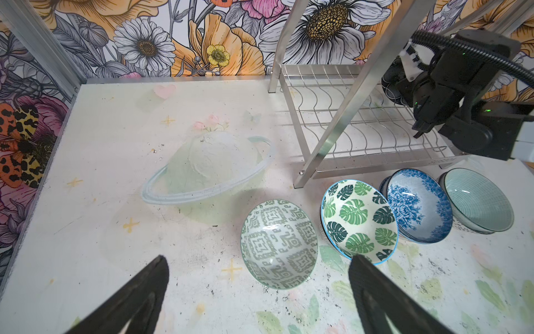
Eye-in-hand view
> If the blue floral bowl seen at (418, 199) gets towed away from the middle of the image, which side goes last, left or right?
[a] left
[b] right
[a] left
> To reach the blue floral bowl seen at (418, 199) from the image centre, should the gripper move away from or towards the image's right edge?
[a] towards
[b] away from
[a] towards
